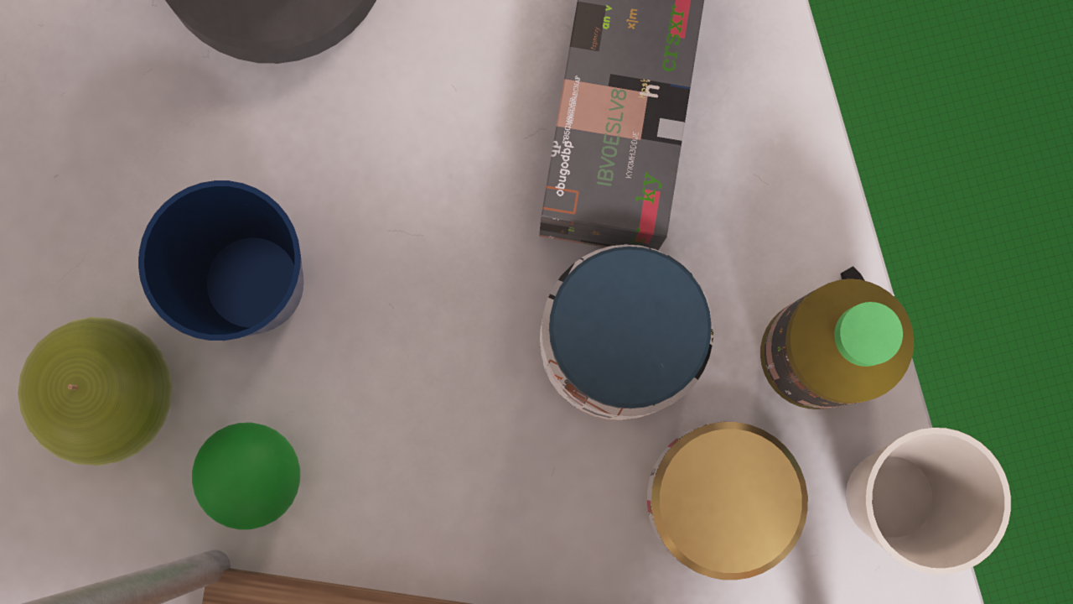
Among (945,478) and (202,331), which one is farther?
(945,478)

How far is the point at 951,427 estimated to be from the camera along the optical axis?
1.440m

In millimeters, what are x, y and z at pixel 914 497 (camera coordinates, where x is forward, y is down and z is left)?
(823, 110, -212)

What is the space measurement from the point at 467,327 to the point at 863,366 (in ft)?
0.762

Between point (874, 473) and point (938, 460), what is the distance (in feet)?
0.249

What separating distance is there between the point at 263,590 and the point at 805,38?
0.439m

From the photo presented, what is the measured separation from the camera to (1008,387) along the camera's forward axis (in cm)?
144.5

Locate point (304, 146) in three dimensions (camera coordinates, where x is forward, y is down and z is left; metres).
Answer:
(0.844, -0.089, 0.133)

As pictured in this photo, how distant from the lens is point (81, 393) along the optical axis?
754mm

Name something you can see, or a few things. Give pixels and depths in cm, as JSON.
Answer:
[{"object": "cup", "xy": [931, 500], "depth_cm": 82.3}, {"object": "can", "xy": [728, 500], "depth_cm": 79.0}]

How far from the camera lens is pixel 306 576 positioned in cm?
81.7

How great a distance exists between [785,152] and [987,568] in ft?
2.410

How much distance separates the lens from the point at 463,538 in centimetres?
82.1

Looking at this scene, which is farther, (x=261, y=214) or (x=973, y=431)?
(x=973, y=431)

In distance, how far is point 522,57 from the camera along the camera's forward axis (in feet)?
2.794

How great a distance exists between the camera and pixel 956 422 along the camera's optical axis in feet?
4.726

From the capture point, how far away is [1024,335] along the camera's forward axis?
1.451 metres

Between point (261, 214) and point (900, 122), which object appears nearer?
point (261, 214)
